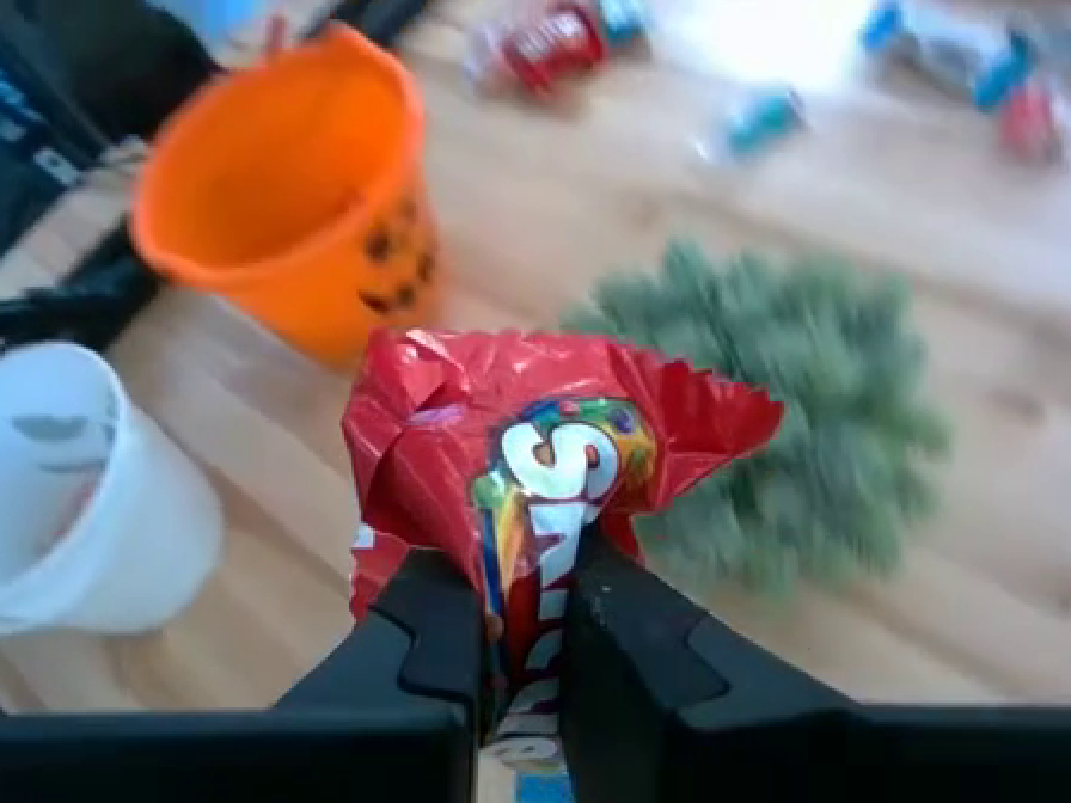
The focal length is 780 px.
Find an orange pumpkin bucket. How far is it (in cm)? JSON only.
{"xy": [280, 223], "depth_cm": 50.4}
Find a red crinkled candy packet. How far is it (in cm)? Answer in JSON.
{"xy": [524, 433], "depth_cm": 9.0}
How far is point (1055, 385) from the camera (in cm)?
35.6
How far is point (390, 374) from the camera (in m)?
0.094
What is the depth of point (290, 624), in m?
0.423
